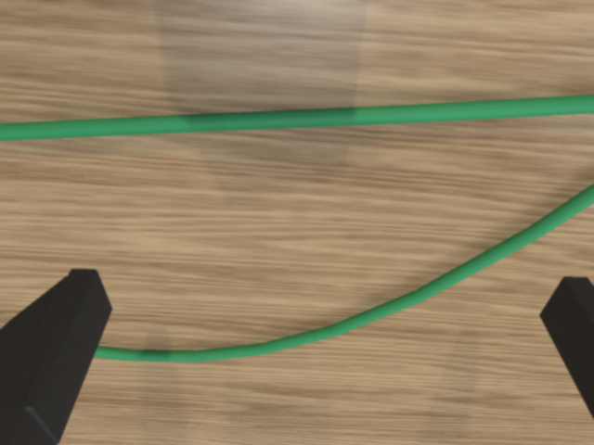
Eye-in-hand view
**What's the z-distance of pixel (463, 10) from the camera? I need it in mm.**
Approximately 91 mm.

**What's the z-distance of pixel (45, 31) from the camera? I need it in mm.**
Approximately 95 mm.

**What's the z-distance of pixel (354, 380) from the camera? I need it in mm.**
Approximately 184 mm.

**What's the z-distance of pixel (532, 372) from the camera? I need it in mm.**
Approximately 178 mm.

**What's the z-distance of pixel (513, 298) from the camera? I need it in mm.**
Approximately 149 mm.

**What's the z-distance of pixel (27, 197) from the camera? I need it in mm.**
Approximately 124 mm.

